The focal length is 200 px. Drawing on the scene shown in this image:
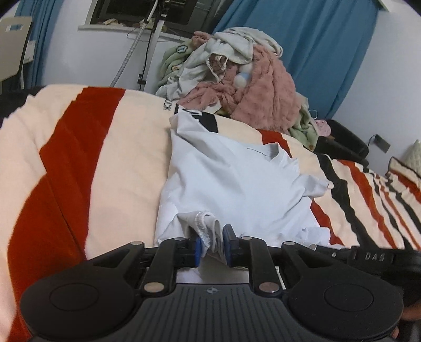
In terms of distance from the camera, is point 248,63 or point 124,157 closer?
point 124,157

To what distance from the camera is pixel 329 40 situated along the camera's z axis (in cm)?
116.1

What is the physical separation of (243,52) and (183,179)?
3.113 ft

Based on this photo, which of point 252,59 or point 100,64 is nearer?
point 252,59

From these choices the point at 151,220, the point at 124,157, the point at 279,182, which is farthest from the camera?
the point at 279,182

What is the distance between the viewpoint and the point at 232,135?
0.382m

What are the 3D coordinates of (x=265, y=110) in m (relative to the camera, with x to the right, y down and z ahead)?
(0.250, -0.355, 0.885)

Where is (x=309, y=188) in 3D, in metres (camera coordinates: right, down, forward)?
(0.160, 0.008, 0.302)

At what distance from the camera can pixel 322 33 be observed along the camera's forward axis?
3.663 feet

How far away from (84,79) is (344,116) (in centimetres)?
235.2

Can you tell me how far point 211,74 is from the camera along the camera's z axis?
0.892 m

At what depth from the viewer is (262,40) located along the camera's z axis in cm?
90.1

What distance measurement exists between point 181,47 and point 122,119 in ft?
3.235

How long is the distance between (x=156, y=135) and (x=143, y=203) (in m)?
0.138

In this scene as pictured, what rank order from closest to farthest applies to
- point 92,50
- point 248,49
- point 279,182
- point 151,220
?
1. point 151,220
2. point 279,182
3. point 248,49
4. point 92,50

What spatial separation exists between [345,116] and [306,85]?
54.5cm

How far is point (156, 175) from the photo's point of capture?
0.227m

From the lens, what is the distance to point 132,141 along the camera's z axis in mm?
256

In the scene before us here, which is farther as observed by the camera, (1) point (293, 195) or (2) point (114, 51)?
(2) point (114, 51)

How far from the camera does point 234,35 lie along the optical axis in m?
0.866

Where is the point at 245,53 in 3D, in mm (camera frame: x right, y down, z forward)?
(160, -673, 836)

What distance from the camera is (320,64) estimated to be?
131.7 centimetres

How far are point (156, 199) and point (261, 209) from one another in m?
0.114
